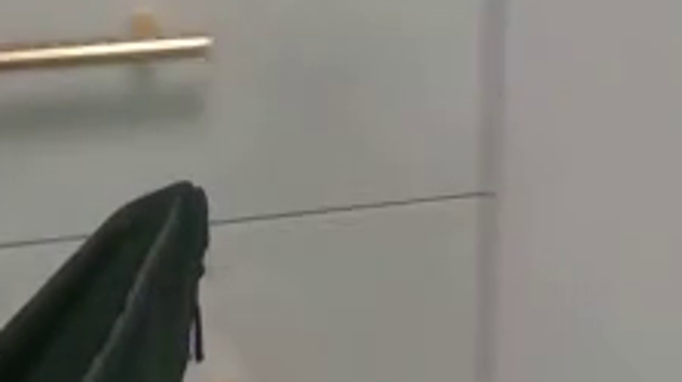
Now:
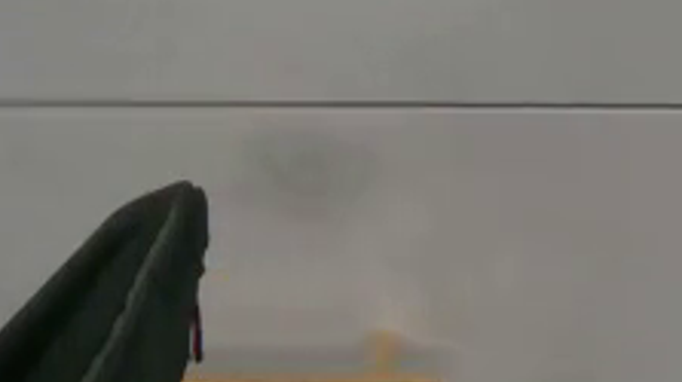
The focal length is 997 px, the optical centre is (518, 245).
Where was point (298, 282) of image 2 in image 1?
hidden
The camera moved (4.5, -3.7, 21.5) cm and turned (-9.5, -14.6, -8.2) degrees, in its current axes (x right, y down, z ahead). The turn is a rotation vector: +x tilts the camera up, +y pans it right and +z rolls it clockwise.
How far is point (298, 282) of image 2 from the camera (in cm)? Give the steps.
Match in image 1: hidden, so can't triangulate
Depth by eye ≈ 33.8 cm
